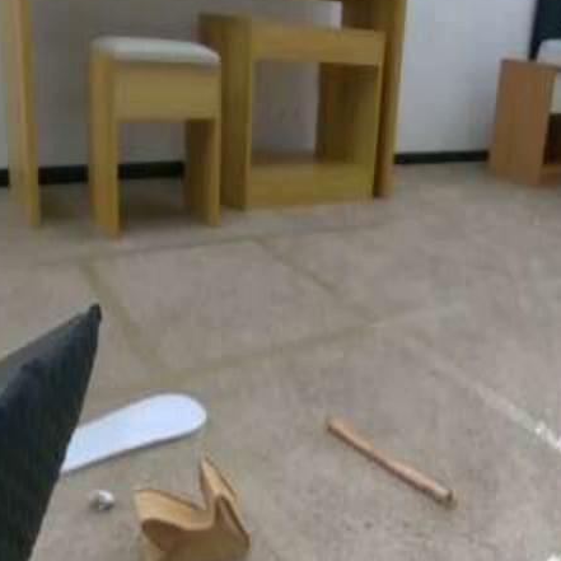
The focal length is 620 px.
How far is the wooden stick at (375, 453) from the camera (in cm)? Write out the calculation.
Actual size ≈ 23.7 cm
Opposite edges: (327, 423), (454, 503)
Size in the image = √((454 − 327)² + (503 − 423)²) = 150 px
Depth = focal length × actual size / size in the image = 620 × 23.7 / 150 = 98.0 cm
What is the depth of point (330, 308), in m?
1.489
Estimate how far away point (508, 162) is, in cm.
298.7
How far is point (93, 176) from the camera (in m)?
1.860
